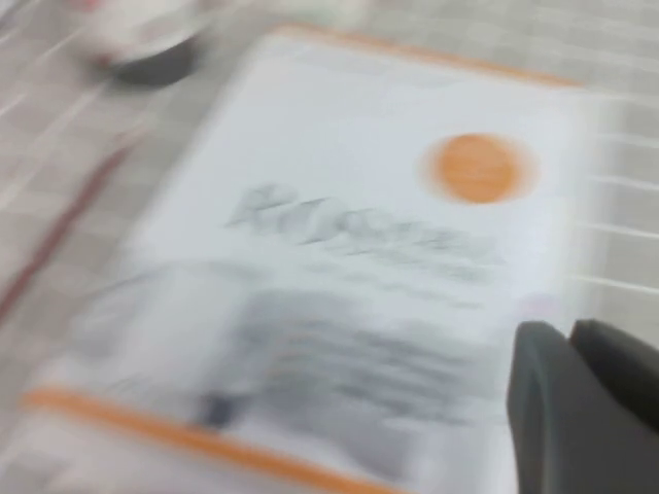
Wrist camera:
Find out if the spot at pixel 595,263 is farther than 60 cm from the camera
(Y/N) N
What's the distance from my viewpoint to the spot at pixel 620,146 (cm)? 39.5 cm
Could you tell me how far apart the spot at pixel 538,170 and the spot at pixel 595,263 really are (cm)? 6.2 cm
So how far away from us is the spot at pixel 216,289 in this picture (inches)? 11.1 in
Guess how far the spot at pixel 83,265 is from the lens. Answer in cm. 33.9 cm
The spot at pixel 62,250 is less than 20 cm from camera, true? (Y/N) N
